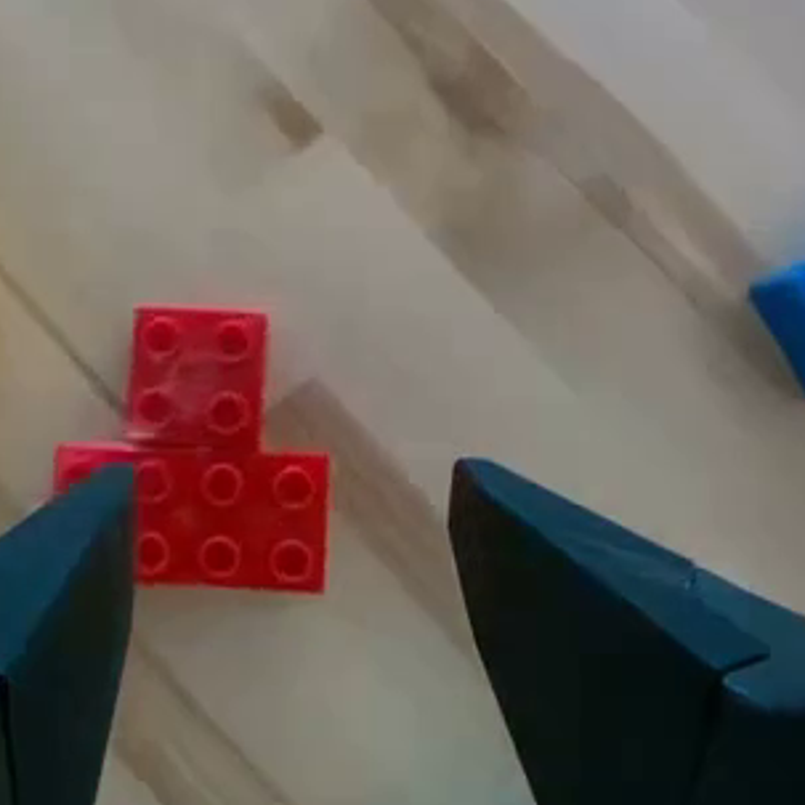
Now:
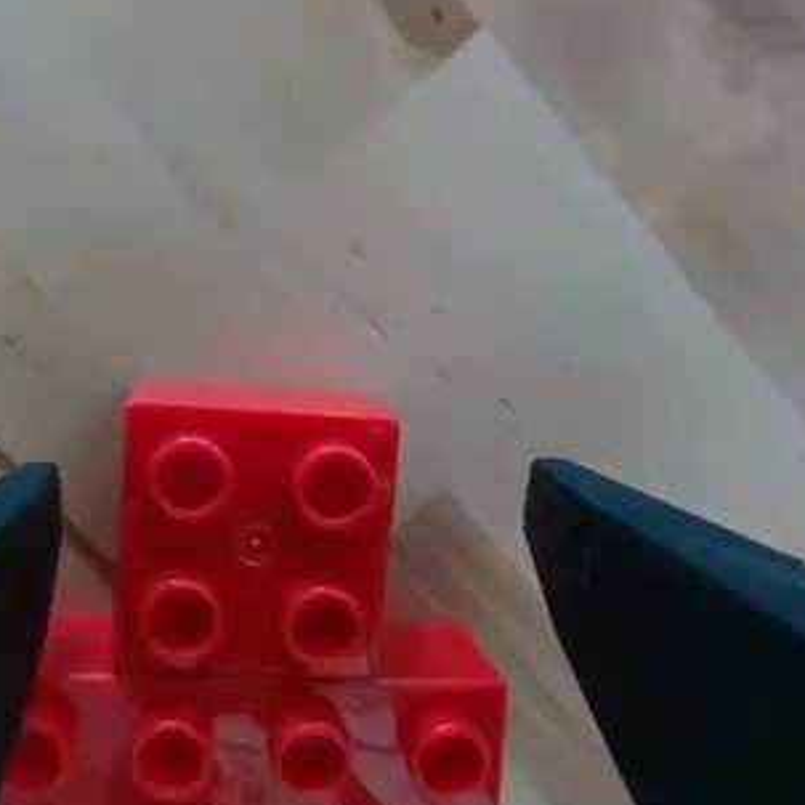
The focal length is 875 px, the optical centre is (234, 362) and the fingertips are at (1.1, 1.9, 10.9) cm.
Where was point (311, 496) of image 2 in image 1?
[222, 346]
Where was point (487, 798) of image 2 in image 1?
[316, 515]
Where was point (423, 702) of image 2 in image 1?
[281, 457]
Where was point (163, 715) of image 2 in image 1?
[146, 459]
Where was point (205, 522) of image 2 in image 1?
[169, 358]
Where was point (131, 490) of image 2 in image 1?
[134, 348]
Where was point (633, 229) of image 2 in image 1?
[412, 232]
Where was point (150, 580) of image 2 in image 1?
[139, 390]
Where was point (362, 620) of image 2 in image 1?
[246, 408]
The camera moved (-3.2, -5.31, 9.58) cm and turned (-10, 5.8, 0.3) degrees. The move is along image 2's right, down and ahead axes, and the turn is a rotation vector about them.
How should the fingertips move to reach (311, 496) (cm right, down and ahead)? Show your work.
In image 1: (222, 346)
Lens distortion: small
Without the rotation = (222, 346) rotated by (10, -5.8, -0.3) degrees = (131, 191)
Shift in y = 191 - 496 = -305 px
Pixels from centre = 191 - 362 = -171 px
Depth = (focal length * move down - pixels from centre * move ahead) / shift = (875 * (-5.31) - (-171) * 9.58) / (-305) = (-4646.25 - (-1638.18)) / (-305) = -3008.07 / (-305) = 9.9 cm
Right of the camera = (x - centre x) * depth / focal length = (311 - 234) * 9.9 / 875 = 0.9 cm
Down from the camera = (y - centre y) * depth / focal length = (496 - 362) * 9.9 / 875 = 1.5 cm
From the fingertips = (right, down, depth) - fingertips = (0.9, 1.5, 9.9) - (1.1, 1.9, 10.9) = (-0.2, -0.4, -1.0) cm
Would closing now pinch that exact spot? yes
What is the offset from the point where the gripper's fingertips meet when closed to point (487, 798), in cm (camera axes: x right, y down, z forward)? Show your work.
In image 1: (316, 515)
Lens distortion: small
Without the rotation = (316, 515) rotated by (10, -5.8, -0.3) degrees = (227, 360)
Shift in y = 360 - 798 = -438 px
Pixels from centre = 360 - 362 = -2 px
Depth = (focal length * move down - pixels from centre * move ahead) / shift = (875 * (-5.31) - (-2) * 9.58) / (-438) = (-4646.25 - (-19.16)) / (-438) = -4627.09 / (-438) = 10.6 cm
Right of the camera = (x - centre x) * depth / focal length = (487 - 234) * 10.6 / 875 = 3.1 cm
Down from the camera = (y - centre y) * depth / focal length = (798 - 362) * 10.6 / 875 = 5.3 cm
From the fingertips = (right, down, depth) - fingertips = (3.1, 5.3, 10.6) - (1.1, 1.9, 10.9) = (2.0, 3.4, -0.3) cm
Would closing now pinch that exact spot? no
